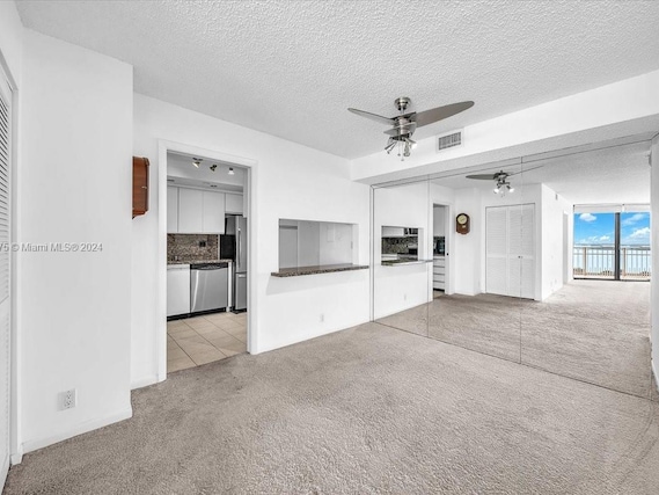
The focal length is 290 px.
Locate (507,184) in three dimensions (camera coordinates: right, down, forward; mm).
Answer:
(2078, -730, 3433)

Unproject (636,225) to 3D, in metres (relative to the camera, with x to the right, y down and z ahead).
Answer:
(2.75, -0.20, 2.66)

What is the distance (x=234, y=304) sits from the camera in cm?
550

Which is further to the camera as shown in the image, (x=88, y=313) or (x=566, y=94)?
(x=566, y=94)

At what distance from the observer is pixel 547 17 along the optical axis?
67.9 inches

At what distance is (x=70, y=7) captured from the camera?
5.50ft

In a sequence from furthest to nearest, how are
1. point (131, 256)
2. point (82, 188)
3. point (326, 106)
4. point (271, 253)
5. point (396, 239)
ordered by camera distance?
point (396, 239) > point (271, 253) > point (326, 106) > point (131, 256) > point (82, 188)

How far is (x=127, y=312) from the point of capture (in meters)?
2.18

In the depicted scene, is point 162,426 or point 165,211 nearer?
point 162,426

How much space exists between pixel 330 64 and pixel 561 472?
3.03 metres

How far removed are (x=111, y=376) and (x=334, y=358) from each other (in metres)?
2.09

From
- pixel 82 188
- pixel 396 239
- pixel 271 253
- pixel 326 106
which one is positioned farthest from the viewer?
pixel 396 239

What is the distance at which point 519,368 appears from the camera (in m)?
3.14

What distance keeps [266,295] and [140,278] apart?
4.49ft

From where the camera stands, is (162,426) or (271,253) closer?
(162,426)

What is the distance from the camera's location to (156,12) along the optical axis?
66.9 inches

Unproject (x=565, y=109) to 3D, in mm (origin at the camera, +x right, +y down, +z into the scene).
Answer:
(2096, -1224, 2620)

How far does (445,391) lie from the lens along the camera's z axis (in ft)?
8.63

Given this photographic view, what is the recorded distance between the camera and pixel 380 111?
297 cm

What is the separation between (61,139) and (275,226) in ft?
6.86

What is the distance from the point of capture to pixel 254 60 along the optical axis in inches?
84.6

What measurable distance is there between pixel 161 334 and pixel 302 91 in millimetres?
2567

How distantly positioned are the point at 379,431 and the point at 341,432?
0.27 m
